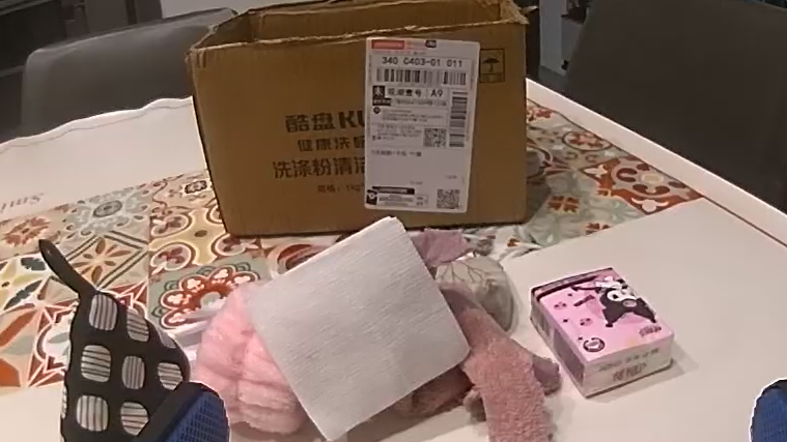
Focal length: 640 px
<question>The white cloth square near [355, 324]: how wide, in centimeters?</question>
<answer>Roughly 8 cm</answer>
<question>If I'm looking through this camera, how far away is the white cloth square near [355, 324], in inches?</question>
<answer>Roughly 11 in</answer>
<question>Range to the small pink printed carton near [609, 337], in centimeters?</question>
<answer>Roughly 31 cm</answer>
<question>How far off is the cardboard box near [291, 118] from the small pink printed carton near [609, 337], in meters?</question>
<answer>Roughly 0.25 m</answer>
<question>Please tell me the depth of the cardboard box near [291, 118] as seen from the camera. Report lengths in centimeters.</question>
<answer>Roughly 42 cm</answer>
